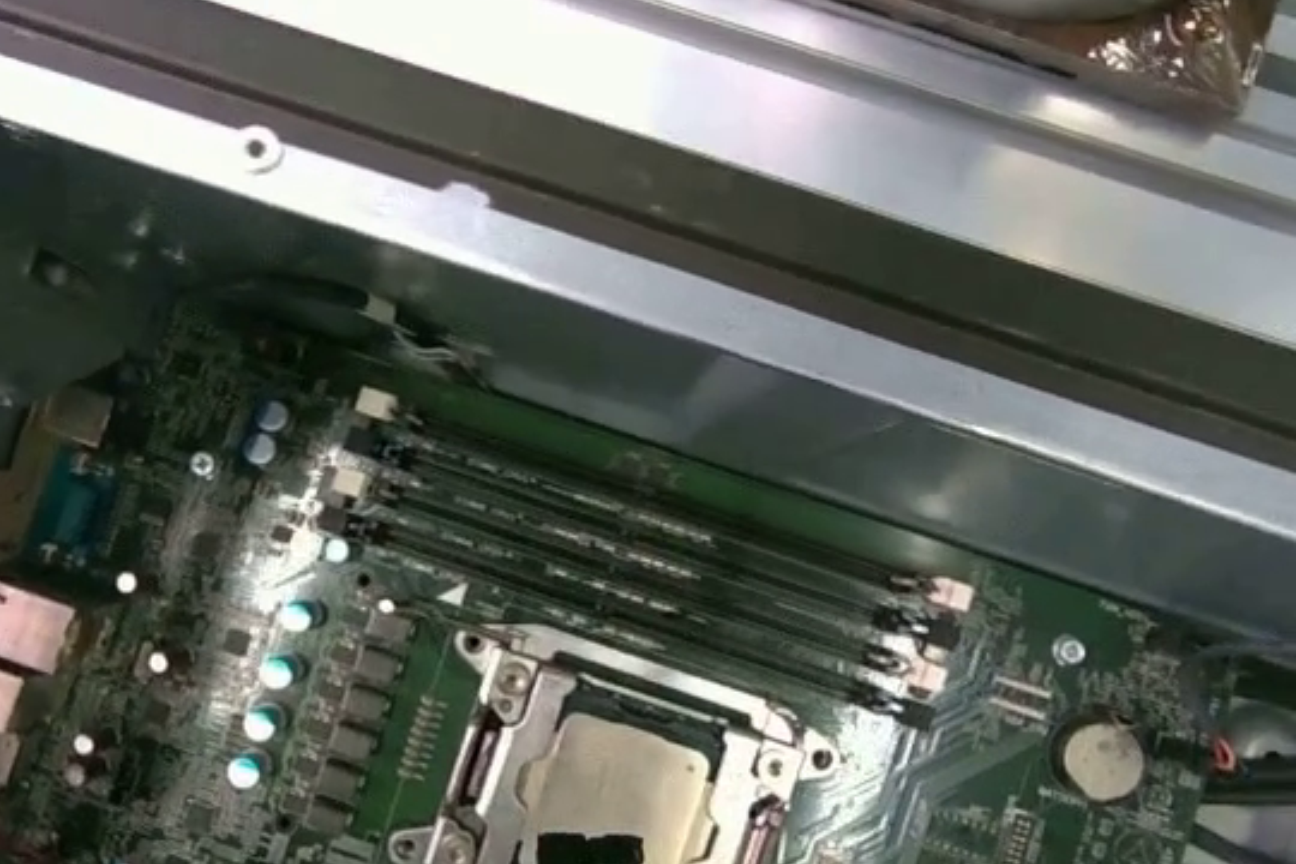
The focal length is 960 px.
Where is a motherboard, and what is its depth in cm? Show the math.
Location: (409, 625)
Opposite edges: (23, 689), (1182, 659)
Apparent span = sqrt((1182 - 23)**2 + (689 - 659)**2) = 1159 px
Real span ~ 29.0 cm
Depth = focal length * real span / apparent span = 960 * 29.0 / 1159 = 24.0 cm
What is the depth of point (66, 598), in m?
0.224
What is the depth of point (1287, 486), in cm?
9.7
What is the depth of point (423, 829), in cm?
24.3
